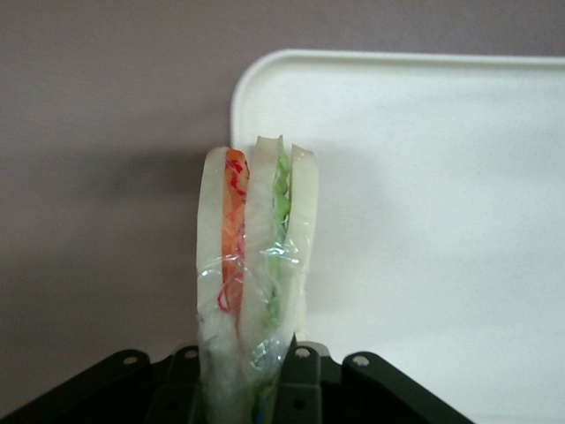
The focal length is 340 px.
Point to a cream tray. If it isn't there, say not visible. -> (440, 177)
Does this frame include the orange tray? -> No.
Estimate depth: point (5, 225). Use millimeters. No need to be exact. Write numbers in words. -> Two hundred twenty-six millimetres.
